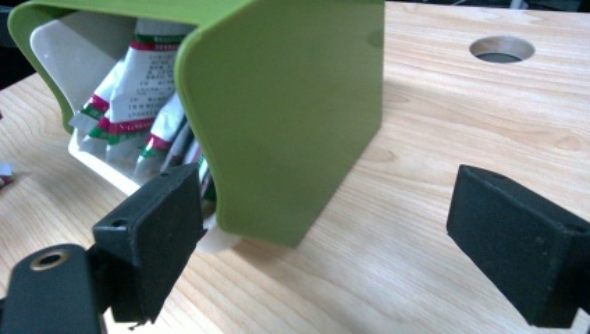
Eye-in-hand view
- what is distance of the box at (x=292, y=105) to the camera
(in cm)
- Roughly 12.6 centimeters
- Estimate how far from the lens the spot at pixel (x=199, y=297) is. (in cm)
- Roughly 16.6 centimeters
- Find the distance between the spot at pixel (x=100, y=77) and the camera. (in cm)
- Roughly 17.6 centimeters
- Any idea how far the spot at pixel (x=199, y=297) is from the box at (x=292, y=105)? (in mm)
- Roughly 117 millimeters
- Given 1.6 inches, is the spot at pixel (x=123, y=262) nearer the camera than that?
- Nope
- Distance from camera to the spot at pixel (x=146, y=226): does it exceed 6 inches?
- Nope
